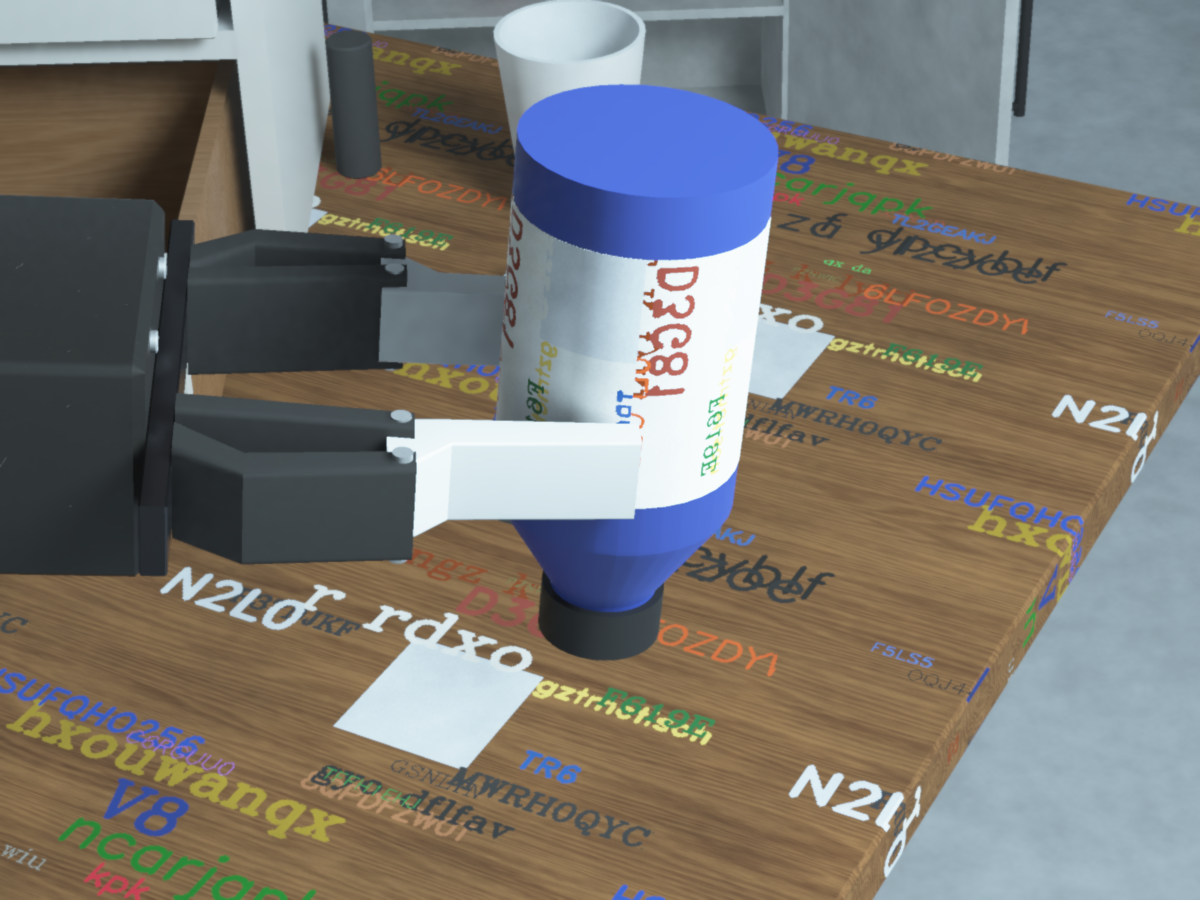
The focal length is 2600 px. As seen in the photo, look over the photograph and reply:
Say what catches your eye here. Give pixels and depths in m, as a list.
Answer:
- bottle [634, 330]: 0.565 m

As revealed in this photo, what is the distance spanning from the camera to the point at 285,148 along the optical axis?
1320 mm

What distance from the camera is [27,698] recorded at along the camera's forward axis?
108.2 centimetres

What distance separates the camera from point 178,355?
0.588 meters

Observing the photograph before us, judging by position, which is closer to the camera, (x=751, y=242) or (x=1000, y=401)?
(x=751, y=242)

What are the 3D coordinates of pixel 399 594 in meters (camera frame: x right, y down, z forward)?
(-0.087, 0.063, 1.135)

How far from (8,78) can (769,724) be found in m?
0.544

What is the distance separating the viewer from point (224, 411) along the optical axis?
0.561 metres

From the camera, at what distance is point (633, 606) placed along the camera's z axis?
24.62 inches

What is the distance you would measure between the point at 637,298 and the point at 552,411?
37 mm

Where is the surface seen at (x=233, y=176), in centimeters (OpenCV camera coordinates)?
(-18.4, -13.7, 130.3)

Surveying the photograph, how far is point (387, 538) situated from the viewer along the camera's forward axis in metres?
0.558

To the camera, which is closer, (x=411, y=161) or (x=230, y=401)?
(x=230, y=401)

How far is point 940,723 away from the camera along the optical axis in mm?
1054

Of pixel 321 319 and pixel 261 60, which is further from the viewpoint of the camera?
pixel 261 60

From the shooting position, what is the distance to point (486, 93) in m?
1.543

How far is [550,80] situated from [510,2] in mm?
1371

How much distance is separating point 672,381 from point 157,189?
32.68 inches
